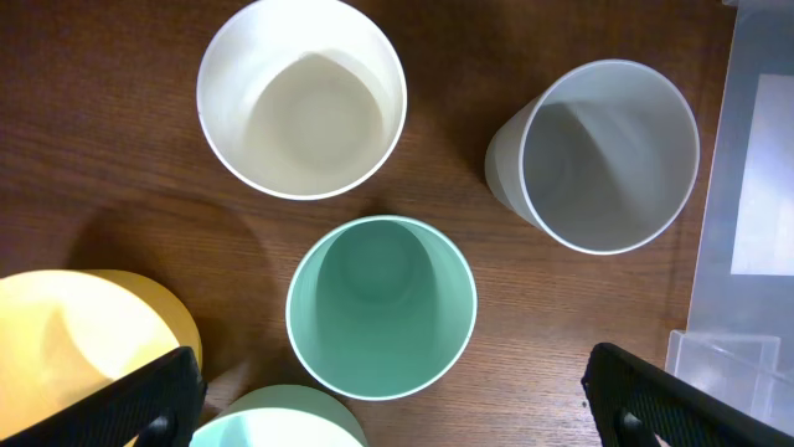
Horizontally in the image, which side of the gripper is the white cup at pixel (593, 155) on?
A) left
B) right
B)
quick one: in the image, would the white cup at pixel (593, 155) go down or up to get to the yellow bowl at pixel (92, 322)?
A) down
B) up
A)
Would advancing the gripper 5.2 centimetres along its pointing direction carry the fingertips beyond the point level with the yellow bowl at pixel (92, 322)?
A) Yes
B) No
B)
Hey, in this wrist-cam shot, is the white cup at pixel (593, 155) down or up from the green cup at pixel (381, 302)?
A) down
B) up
B)
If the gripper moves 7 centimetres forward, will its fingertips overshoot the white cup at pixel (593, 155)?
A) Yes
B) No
B)
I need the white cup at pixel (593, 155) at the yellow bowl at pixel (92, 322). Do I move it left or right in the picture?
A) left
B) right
A)
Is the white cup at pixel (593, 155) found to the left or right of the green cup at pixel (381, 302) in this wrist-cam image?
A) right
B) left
A)
